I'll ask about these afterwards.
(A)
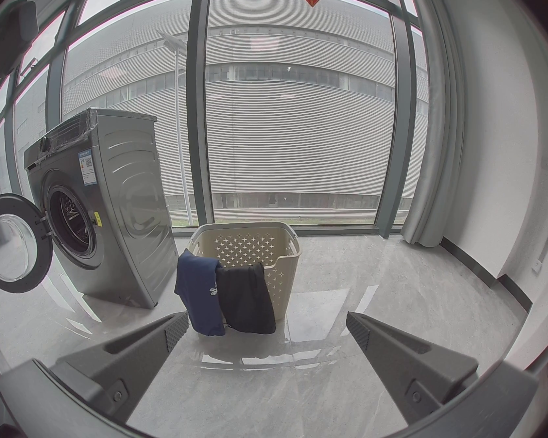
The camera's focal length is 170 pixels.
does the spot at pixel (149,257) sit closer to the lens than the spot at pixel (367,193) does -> Yes.
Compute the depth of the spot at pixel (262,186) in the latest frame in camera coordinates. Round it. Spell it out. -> One hundred twenty-five centimetres.
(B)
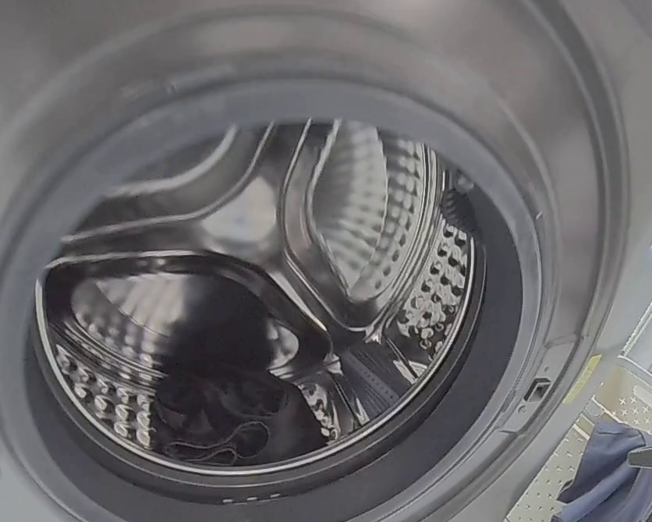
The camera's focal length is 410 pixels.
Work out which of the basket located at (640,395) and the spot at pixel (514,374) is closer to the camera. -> The spot at pixel (514,374).
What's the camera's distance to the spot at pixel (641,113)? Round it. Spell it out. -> Nineteen centimetres.
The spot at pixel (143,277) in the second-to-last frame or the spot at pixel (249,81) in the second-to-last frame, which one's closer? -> The spot at pixel (143,277) in the second-to-last frame.
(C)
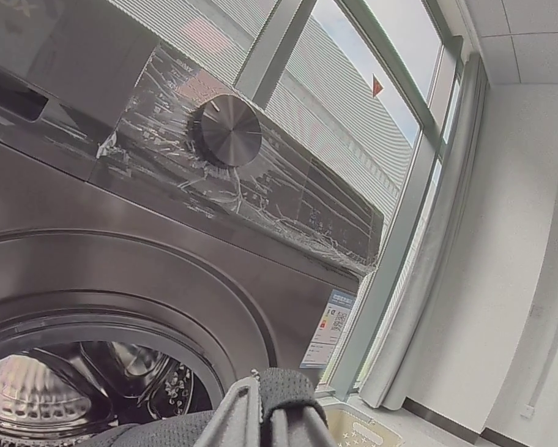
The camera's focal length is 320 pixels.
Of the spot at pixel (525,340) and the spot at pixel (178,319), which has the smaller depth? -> The spot at pixel (178,319).
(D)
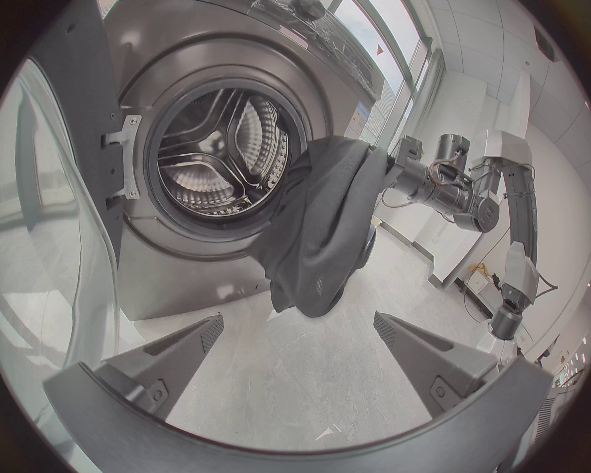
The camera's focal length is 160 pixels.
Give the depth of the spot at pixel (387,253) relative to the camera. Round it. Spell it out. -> One hundred fifty-six centimetres.
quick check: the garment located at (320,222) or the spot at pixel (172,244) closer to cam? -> The garment located at (320,222).
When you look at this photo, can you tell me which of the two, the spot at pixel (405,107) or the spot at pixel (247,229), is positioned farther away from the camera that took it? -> The spot at pixel (405,107).
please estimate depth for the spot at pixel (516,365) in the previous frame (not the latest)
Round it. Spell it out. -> One hundred eighty-nine centimetres.
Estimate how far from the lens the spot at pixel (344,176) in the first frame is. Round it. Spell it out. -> One hundred twenty-eight centimetres.
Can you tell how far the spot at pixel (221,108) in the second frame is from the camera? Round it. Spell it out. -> Fourteen centimetres.
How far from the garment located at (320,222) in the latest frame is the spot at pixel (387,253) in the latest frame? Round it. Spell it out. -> One hundred sixty-eight centimetres.
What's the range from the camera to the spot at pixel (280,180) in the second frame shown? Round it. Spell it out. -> Forty-five centimetres.
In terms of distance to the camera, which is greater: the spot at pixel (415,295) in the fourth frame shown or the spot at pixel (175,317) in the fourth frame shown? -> The spot at pixel (415,295) in the fourth frame shown.
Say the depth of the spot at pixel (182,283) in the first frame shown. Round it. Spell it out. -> Forty-five centimetres.
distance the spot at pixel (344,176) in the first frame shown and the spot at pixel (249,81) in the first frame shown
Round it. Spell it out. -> Ninety-seven centimetres.
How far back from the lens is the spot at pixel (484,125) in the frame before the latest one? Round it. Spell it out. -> Two hundred thirty centimetres.
